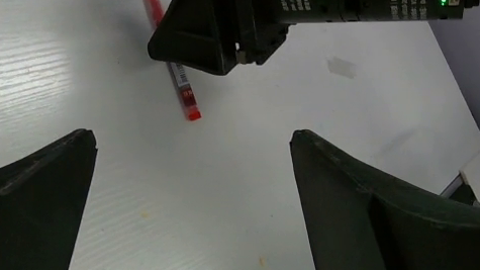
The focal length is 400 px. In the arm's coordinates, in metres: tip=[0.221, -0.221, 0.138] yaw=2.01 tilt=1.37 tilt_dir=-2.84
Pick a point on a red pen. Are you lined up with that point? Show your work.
Red pen: pixel (185, 92)
Where the gripper would land if lowered straight down: (82, 194)
Gap right in the image ~ 0.069 m
Gap up in the image ~ 0.085 m
Image right, in the arm's axes = (cos(yaw), sin(yaw)) = (cos(2.01), sin(2.01)) = (-0.425, 0.905)
Image up, in the arm's axes = (-sin(yaw), cos(yaw)) = (-0.905, -0.425)
Move = gap right * image right + gap up * image up = 0.069 * (-0.425, 0.905) + 0.085 * (-0.905, -0.425) = (-0.106, 0.026) m
Target = tip + move = (0.221, -0.221) + (-0.106, 0.026) = (0.115, -0.195) m
Length of the move = sqrt((-0.106)**2 + 0.026**2) = 0.109 m
Lined up (within 0.02 m)? 0.109 >= 0.02, so no
